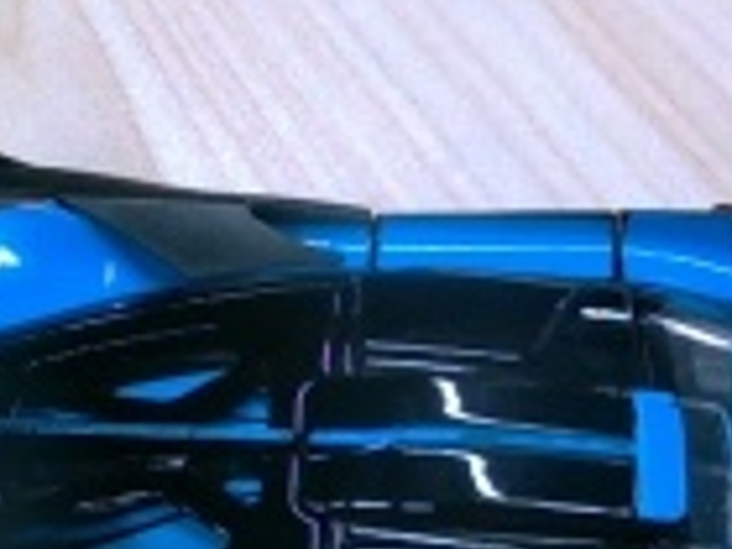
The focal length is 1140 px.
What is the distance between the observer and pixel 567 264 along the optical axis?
4.46 inches

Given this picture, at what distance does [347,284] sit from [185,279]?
1.6 cm

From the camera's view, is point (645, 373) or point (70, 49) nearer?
point (645, 373)

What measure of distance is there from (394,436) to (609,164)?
7.0cm

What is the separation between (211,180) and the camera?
0.152 meters

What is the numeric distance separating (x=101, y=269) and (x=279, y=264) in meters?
0.018

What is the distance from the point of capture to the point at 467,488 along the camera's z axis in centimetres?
9.0

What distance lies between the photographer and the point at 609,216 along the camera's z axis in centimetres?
11.9

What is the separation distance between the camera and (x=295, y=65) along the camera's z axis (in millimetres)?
162

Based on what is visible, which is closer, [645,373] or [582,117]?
[645,373]

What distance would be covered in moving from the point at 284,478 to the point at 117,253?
0.106 ft

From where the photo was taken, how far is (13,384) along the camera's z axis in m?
0.104

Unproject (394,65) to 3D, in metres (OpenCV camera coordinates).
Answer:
(0.004, -0.029, 0.161)

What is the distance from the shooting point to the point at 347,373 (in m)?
0.098

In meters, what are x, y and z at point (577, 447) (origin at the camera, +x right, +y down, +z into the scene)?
(0.017, 0.014, 0.091)

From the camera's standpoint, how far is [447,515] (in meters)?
0.090

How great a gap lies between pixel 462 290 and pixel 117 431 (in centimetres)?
3.4

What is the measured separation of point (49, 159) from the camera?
0.155 m

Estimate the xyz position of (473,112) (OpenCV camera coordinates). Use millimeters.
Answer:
(14, -21, 156)

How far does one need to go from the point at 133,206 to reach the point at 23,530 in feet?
0.116

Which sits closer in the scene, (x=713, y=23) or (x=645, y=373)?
(x=645, y=373)
